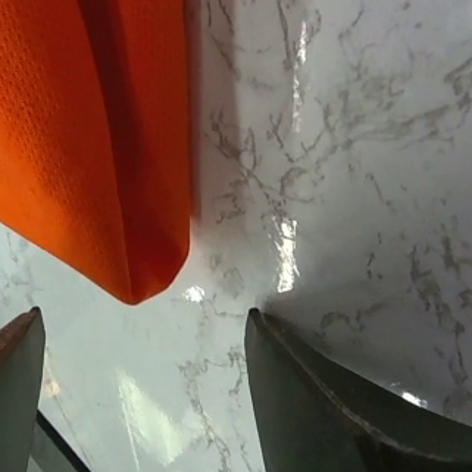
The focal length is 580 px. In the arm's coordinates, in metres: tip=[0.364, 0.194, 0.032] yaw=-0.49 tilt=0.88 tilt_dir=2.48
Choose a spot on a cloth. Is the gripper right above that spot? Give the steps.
Cloth: at (12, 19)
Going straight down, the gripper lands at: (210, 282)
Error right in the picture: about -0.014 m
Error up in the picture: about 0.080 m
Picture right, in the arm's axes = (cos(yaw), sin(yaw)) = (cos(-0.49), sin(-0.49)) = (0.882, -0.471)
Picture up, in the arm's axes = (-sin(yaw), cos(yaw)) = (0.471, 0.882)
Move = error right * picture right + error up * picture up = -0.014 * (0.882, -0.471) + 0.080 * (0.471, 0.882) = (0.025, 0.077) m
Target = tip + move = (0.364, 0.194) + (0.025, 0.077) = (0.389, 0.271) m
Distance to move = sqrt(0.025^2 + 0.077^2) = 0.081 m
Lined up (within 0.02 m)? 0.081 >= 0.02, so no
